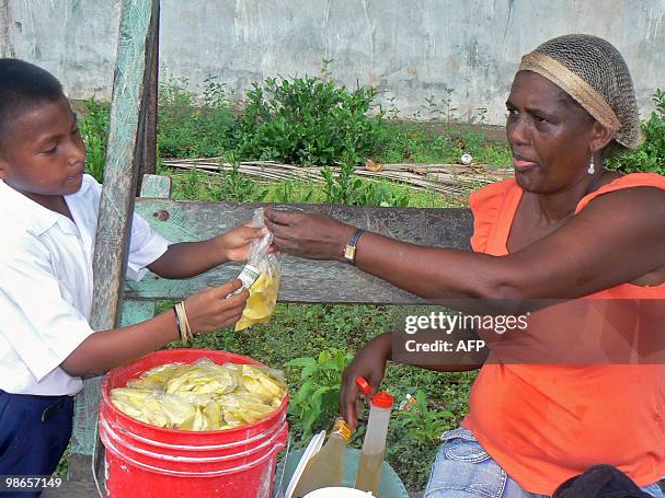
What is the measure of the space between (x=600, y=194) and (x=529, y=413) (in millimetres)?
657

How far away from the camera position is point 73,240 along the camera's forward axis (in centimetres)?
231

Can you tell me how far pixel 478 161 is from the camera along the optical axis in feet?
24.8

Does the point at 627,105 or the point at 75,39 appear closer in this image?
the point at 627,105

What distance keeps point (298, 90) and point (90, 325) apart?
216 inches

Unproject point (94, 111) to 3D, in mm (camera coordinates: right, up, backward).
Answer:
(-2145, 1246, -6959)

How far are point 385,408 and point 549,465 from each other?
1.67ft

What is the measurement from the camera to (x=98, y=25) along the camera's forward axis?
304 inches

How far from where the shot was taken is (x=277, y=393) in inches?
79.2

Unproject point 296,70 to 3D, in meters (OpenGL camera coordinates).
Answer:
(-0.37, 1.85, -7.98)

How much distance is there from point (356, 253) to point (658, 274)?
0.85 meters

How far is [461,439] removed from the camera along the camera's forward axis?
2.43 meters

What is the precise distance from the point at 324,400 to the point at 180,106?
497 cm

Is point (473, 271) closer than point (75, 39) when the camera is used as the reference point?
Yes

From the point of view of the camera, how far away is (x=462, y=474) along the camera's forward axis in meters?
2.31

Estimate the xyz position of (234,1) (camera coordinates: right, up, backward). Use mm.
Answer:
(-981, 2490, -7757)

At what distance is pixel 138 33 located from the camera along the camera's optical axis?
210cm

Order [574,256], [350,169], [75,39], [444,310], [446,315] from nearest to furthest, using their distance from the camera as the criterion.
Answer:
[574,256] → [446,315] → [444,310] → [350,169] → [75,39]

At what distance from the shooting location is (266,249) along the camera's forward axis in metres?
2.25

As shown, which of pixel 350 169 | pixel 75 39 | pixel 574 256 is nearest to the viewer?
pixel 574 256

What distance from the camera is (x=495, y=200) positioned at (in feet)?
8.38

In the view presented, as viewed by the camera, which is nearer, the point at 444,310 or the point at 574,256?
the point at 574,256

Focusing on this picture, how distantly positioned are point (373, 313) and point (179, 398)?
3126 millimetres
